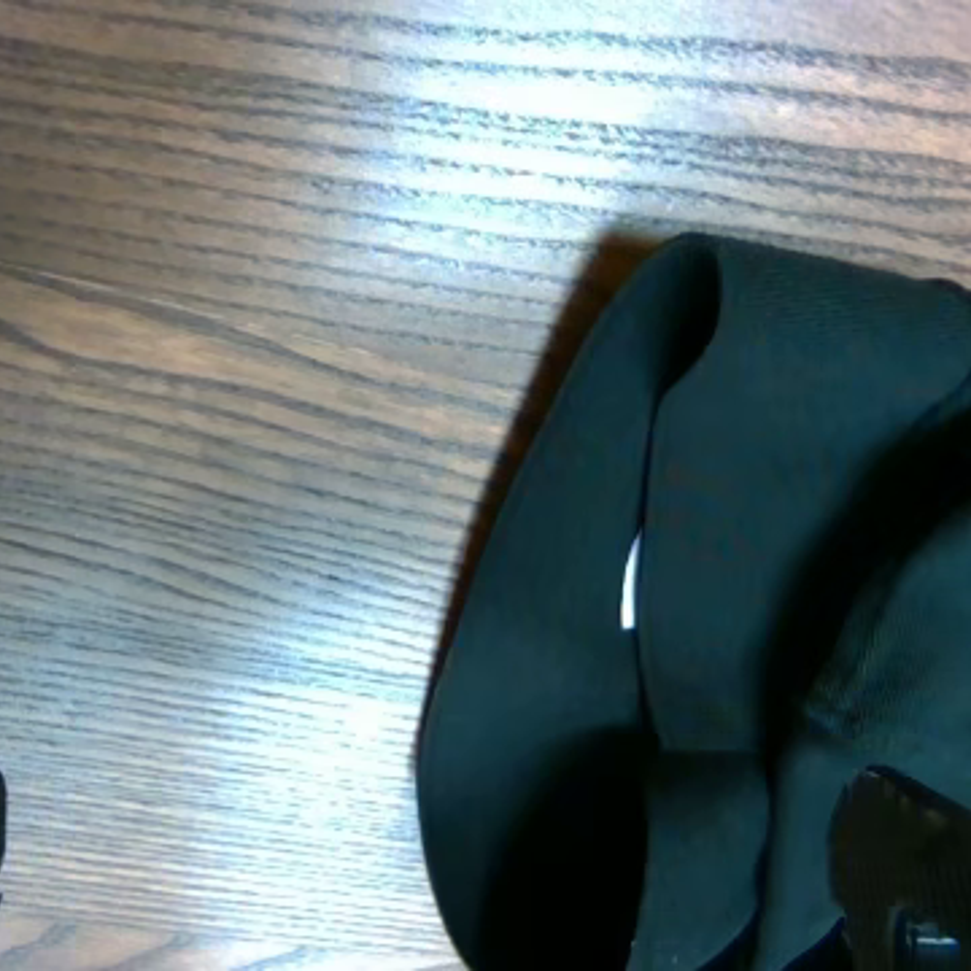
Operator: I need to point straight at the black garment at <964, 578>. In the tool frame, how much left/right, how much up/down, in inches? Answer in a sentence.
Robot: To center the black garment at <964, 578> on the tool axis, the gripper moves 4.5 inches to the right and 1.0 inches down.
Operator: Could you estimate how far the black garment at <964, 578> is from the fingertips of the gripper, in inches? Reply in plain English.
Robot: Straight-line range from the fingertips to the black garment at <964, 578>: 5.7 inches.
